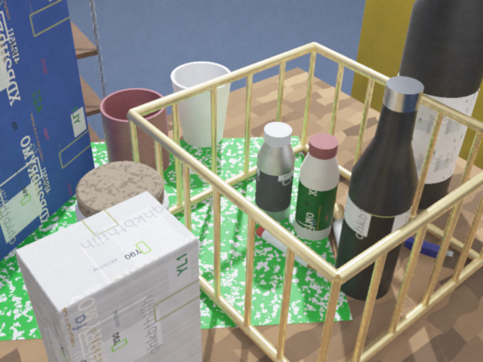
range to pixel (46, 348): 17.3 in.
sensor-to-cup at (200, 104) distance: 29.2 in.
depth at pixel (136, 163): 20.0 in.
3D distance between the cup at (200, 104) and the bottle at (275, 171): 6.6 in.
the bottle at (275, 171) distance from viewpoint: 24.9 in.
depth reading for pixel (41, 186): 25.3 in.
shallower of pixel (376, 288) and pixel (144, 155): Pixel (376, 288).
